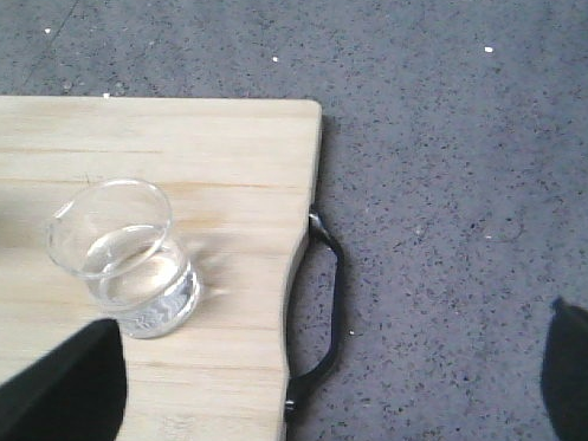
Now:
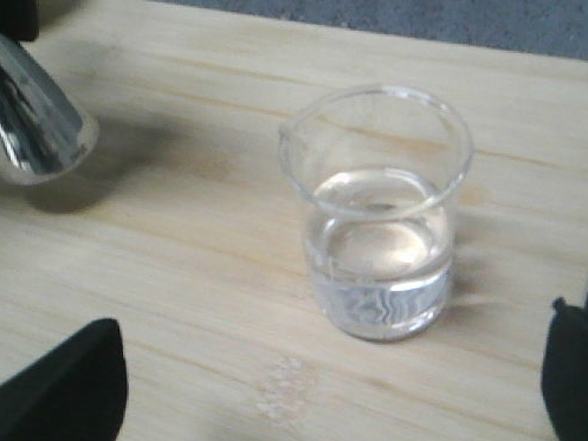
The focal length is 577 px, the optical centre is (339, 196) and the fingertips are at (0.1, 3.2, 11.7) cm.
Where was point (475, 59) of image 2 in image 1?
[215, 110]
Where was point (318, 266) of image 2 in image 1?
[103, 302]
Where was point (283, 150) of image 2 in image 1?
[49, 237]
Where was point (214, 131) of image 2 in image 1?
[16, 206]
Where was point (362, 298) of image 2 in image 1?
[137, 314]
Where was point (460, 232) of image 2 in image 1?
[206, 248]
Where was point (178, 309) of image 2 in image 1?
[10, 350]
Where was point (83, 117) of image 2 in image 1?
out of view
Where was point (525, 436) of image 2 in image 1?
[248, 371]
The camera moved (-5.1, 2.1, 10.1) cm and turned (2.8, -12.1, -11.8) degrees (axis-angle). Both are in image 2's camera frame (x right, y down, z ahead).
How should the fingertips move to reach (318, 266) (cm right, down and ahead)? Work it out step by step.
In image 1: (103, 302)
Lens distortion: small
Without the rotation = (103, 302) rotated by (-2.8, 12.1, 11.8) degrees = (216, 288)
Disparity in x = 216 - 318 = -102 px
Pixels from centre = 216 - 339 = -123 px
Depth = (focal length * move right - pixels from centre * move ahead) / disparity = (577 * (-5.1) - (-123) * 10.1) / (-102) = (-2942.7 - (-1242.3)) / (-102) = -1700.4 / (-102) = 16.7 cm
Right of the camera = (x - centre x) * depth / focal length = (318 - 339) * 16.7 / 577 = -0.6 cm
Down from the camera = (y - centre y) * depth / focal length = (266 - 196) * 16.7 / 577 = 2.0 cm
Offset = (right, down, depth) - fingertips = (-0.6, 2.0, 16.7) - (0.1, 3.2, 11.7) = (-0.7, -1.2, 5.0) cm
Between the fingers? no
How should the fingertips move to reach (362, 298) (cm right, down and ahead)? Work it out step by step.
In image 1: (137, 314)
Lens distortion: small
Without the rotation = (137, 314) rotated by (-2.8, 12.1, 11.8) degrees = (243, 307)
Disparity in x = 243 - 362 = -119 px
Pixels from centre = 243 - 339 = -96 px
Depth = (focal length * move right - pixels from centre * move ahead) / disparity = (577 * (-5.1) - (-96) * 10.1) / (-119) = (-2942.7 - (-969.6)) / (-119) = -1973.1 / (-119) = 16.6 cm
Right of the camera = (x - centre x) * depth / focal length = (362 - 339) * 16.6 / 577 = 0.7 cm
Down from the camera = (y - centre y) * depth / focal length = (298 - 196) * 16.6 / 577 = 2.9 cm
Offset = (right, down, depth) - fingertips = (0.7, 2.9, 16.6) - (0.1, 3.2, 11.7) = (0.6, -0.3, 4.9) cm
Between the fingers? no
